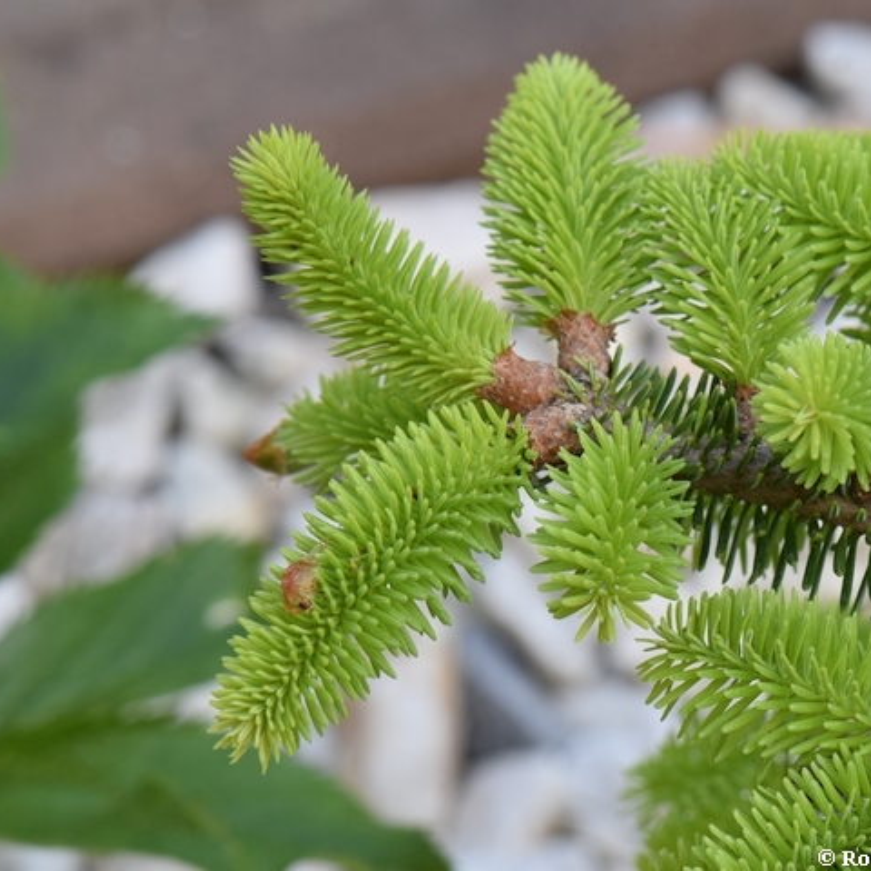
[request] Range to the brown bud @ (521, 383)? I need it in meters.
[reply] Approximately 0.287 meters.
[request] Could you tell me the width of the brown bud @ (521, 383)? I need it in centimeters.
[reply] Roughly 1.0 centimeters.
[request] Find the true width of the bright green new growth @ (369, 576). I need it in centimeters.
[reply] Close to 2.4 centimeters.
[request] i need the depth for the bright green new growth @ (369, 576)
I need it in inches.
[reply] The depth is 10.4 inches.
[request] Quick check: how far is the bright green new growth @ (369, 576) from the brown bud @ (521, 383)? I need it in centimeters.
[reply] Close to 4.2 centimeters.
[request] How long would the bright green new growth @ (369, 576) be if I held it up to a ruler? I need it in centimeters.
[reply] I make the bright green new growth @ (369, 576) about 6.2 centimeters.
